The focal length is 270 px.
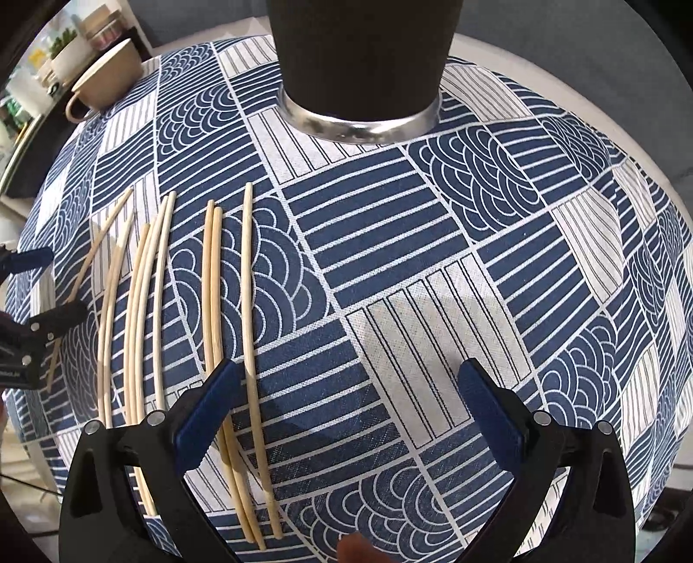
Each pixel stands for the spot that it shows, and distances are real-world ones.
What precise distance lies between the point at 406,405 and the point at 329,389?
0.114ft

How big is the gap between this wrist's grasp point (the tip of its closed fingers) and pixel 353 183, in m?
0.092

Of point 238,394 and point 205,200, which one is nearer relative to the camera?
point 238,394

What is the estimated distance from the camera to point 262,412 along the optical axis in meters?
0.109

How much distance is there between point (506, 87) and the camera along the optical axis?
0.514 ft

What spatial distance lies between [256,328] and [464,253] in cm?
10.7

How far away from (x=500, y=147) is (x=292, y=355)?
18.3 cm

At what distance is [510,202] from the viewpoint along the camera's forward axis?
0.131 m

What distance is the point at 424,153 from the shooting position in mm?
138

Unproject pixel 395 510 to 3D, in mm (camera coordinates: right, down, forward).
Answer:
(25, 110, 95)

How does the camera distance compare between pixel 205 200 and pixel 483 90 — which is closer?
pixel 205 200

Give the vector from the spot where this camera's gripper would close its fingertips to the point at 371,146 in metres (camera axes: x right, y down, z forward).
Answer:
(0.014, -0.119, 0.010)

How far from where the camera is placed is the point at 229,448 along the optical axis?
103 mm

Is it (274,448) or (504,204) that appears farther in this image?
(504,204)

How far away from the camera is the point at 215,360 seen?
4.35 inches

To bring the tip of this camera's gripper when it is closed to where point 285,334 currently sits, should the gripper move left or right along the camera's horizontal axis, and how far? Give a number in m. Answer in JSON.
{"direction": "left", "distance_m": 0.028}

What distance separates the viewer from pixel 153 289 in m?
0.122

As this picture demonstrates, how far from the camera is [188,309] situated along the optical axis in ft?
0.391

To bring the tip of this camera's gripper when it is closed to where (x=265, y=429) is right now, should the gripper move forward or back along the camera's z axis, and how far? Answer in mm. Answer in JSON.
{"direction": "back", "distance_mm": 22}

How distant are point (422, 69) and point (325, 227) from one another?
101 millimetres

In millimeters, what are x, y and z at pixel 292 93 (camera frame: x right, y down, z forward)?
(-32, -118, 129)

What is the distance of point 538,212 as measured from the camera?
12.9 centimetres

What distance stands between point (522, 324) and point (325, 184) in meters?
0.127

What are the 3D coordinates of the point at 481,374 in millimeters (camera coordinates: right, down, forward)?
(52, 33, 89)

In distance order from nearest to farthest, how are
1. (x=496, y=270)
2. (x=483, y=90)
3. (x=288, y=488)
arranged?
1. (x=288, y=488)
2. (x=496, y=270)
3. (x=483, y=90)

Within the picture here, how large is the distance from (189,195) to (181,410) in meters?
0.123

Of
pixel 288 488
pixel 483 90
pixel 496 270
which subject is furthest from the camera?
pixel 483 90
